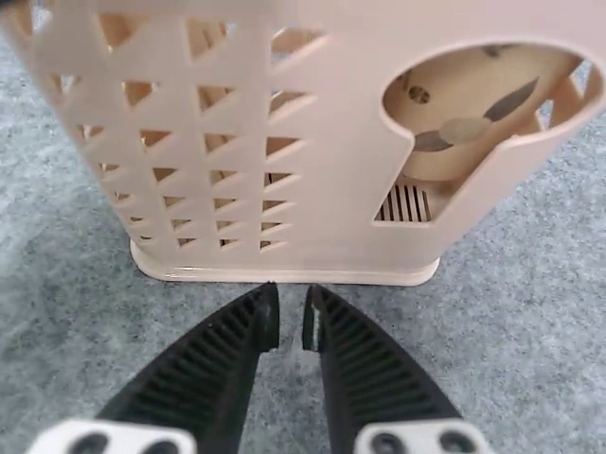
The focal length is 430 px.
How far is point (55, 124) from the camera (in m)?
0.223
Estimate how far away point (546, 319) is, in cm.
19.9
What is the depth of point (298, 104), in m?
0.098
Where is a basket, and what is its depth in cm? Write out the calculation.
Position in the image: (295, 141)
Opposite edges: (75, 142), (561, 142)
Size in pixels = 561 − 75 = 486 px
Actual size ≈ 12.4 cm
Distance from the camera = focal length × actual size ÷ size in pixels = 430 × 12.4 ÷ 486 = 11.0 cm
